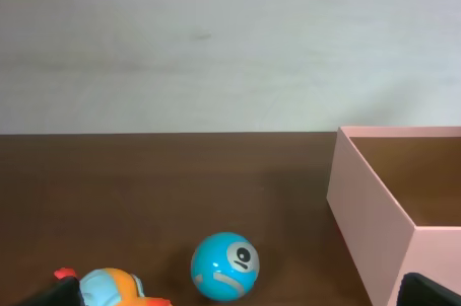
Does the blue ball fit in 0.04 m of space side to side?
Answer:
No.
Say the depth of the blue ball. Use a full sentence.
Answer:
The blue ball lies at roughly 0.26 m from the camera.
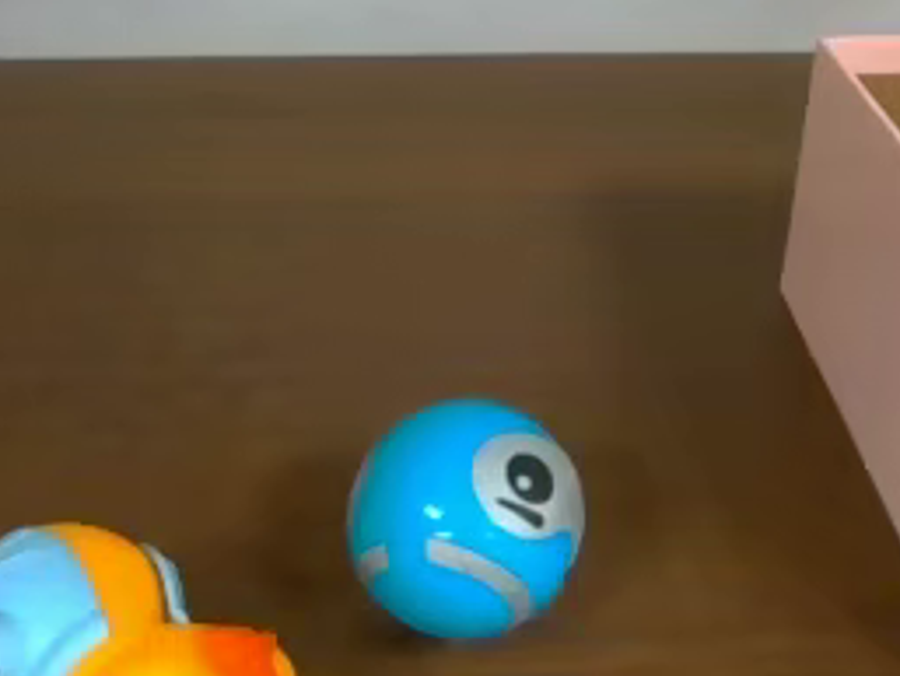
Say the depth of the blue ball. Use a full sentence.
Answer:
The blue ball lies at roughly 0.26 m from the camera.
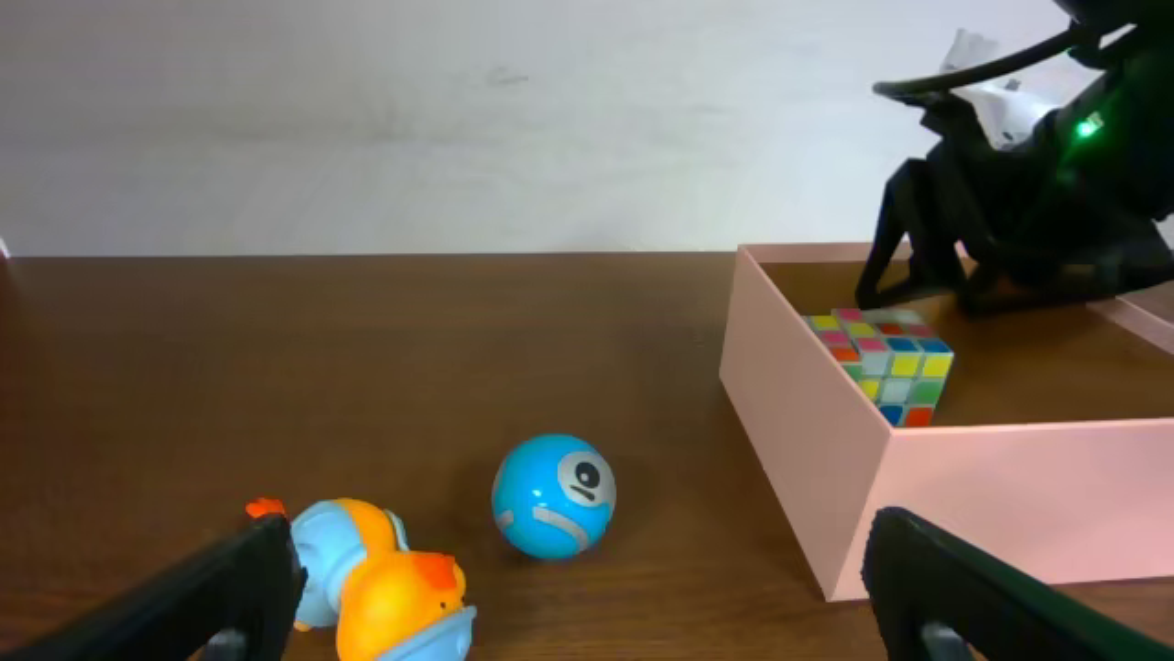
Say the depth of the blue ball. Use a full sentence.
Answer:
The blue ball lies at roughly 0.26 m from the camera.
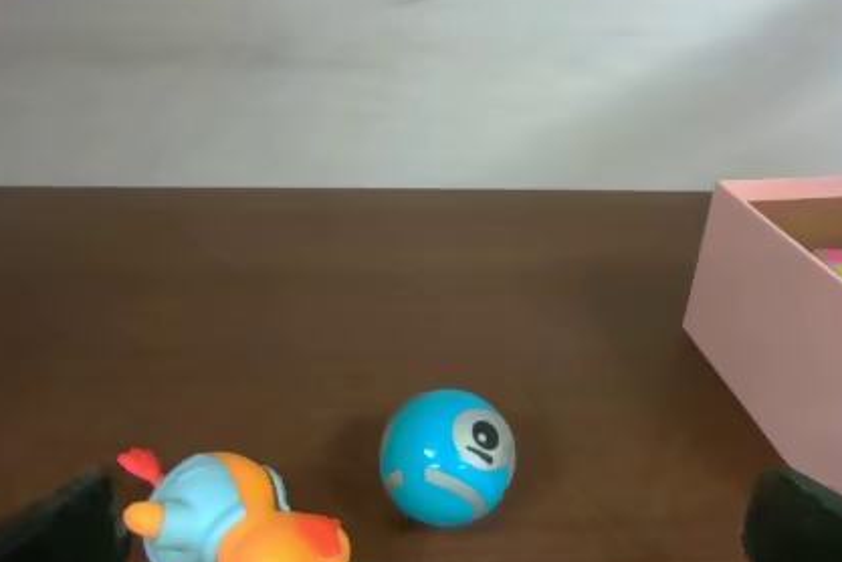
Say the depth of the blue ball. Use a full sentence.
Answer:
The blue ball lies at roughly 0.26 m from the camera.
